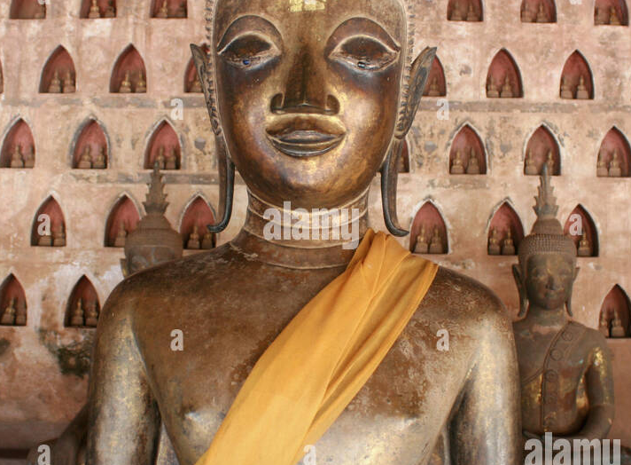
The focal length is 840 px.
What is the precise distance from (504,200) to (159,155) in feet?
9.07

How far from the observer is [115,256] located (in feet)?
21.9

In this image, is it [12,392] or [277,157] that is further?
[12,392]

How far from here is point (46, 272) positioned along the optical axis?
6669 mm

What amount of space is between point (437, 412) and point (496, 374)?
0.19m

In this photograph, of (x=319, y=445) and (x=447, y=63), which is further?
(x=447, y=63)

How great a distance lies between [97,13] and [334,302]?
5641 millimetres

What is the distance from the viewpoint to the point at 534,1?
7.00 m

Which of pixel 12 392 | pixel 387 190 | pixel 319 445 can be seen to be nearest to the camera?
pixel 319 445

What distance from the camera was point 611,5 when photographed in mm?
6958

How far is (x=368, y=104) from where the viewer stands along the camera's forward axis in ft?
6.87

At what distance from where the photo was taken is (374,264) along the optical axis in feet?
6.82

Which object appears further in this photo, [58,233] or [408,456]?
[58,233]

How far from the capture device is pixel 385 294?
205 cm

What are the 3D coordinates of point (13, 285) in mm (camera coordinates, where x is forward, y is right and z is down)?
(6733, -2418, 425)

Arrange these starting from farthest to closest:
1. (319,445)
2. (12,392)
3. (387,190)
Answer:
(12,392)
(387,190)
(319,445)

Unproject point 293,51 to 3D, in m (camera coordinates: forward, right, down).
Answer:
(2.08, -0.05, -0.44)

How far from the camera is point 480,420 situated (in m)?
2.02

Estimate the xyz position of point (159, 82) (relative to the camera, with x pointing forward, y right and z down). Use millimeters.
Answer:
(6842, -1260, -1199)

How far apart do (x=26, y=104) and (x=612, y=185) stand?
15.5 ft

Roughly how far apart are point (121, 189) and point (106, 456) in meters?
4.91

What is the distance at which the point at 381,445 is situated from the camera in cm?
188

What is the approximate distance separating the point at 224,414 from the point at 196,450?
0.11 metres
